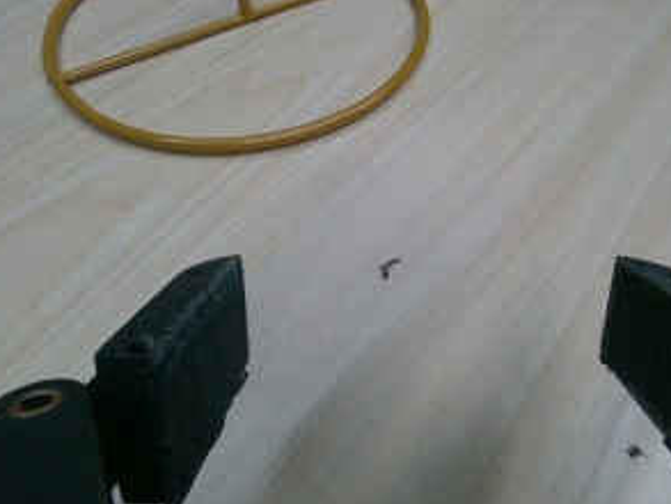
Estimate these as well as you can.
<question>Of the point at (660, 179) and the point at (614, 495), which is a longer way from the camera?</question>
<answer>point at (660, 179)</answer>
<question>From this vantage point, how far off is the point at (35, 101)? [inches]</question>
<answer>7.9</answer>
<question>Note to self: check how much farther the point at (326, 486) is from the camera than the point at (227, 271). [inches]</question>
<answer>1.1</answer>
<question>is the point at (133, 495) nearer to camera compared to the point at (569, 65)</question>
<answer>yes</answer>
<question>Between the point at (35, 101) and the point at (227, 271), what's the distance? [inches]</question>
<answer>6.1</answer>
<question>Now find how far the point at (660, 179) is from the point at (569, 65). [inches]</question>
<answer>2.5</answer>
